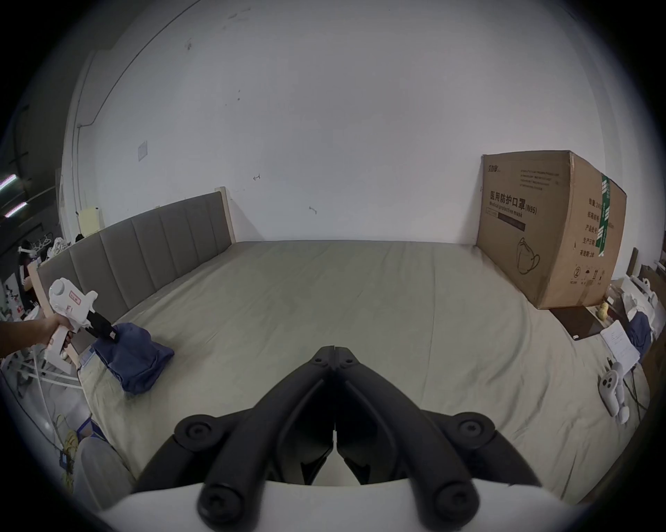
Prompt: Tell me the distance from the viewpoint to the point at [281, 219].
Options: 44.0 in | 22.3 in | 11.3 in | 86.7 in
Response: 44.0 in

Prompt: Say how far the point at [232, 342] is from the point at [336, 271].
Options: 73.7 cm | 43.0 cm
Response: 43.0 cm

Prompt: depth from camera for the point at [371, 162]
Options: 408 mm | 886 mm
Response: 886 mm

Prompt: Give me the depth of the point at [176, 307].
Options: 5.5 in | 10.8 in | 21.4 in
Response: 21.4 in

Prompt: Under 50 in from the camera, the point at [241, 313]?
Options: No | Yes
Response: Yes

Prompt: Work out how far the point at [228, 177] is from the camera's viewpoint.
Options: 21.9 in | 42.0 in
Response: 42.0 in

